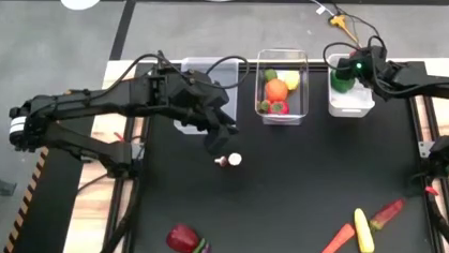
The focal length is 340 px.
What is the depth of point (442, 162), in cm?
91.1
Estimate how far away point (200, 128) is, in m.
0.779
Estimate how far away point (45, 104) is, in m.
0.650
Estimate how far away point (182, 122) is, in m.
0.753
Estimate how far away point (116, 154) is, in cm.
89.2
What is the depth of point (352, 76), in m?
1.006
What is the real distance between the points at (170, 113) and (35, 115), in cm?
24.4
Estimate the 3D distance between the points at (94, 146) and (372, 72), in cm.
71.9
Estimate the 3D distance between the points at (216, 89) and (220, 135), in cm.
10.5
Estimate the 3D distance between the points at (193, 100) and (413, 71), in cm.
52.3
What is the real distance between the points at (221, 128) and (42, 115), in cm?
33.9
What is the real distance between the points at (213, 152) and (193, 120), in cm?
8.4
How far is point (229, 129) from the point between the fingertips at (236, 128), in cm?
4.5
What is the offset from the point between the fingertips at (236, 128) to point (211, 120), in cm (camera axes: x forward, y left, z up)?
-8.1, 4.7, 2.0
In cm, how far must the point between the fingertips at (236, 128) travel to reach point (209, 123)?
9.9
